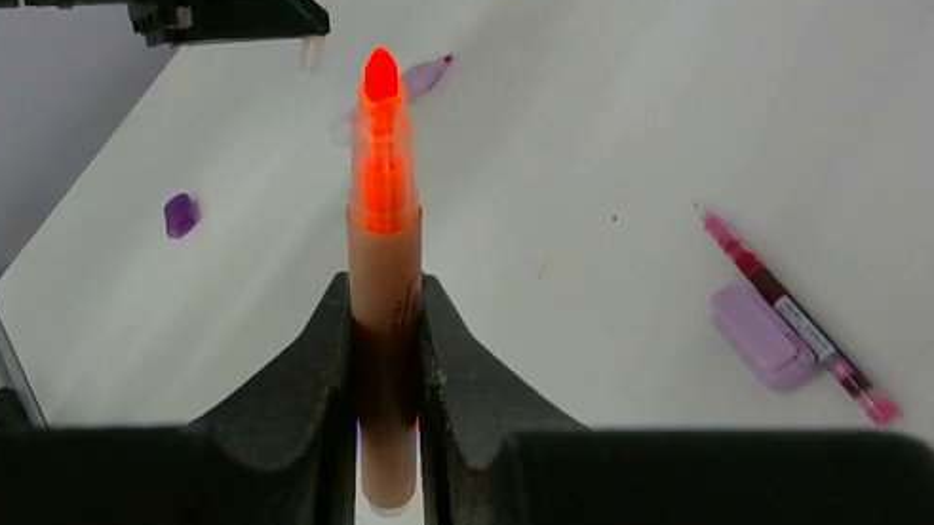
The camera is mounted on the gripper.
Q1. Quick check: width of the purple cap at (746,320)? (Unit: centimeters)
A1. 2.2

Q2. Guess how far the orange cap at (383,206) is from the lens. (Unit: centimeters)
A2. 10.4

Q3. What is the distance between the lilac cap at (179,208) and the purple cap at (746,320), measured point to point? (Unit: centimeters)
A3. 43.7

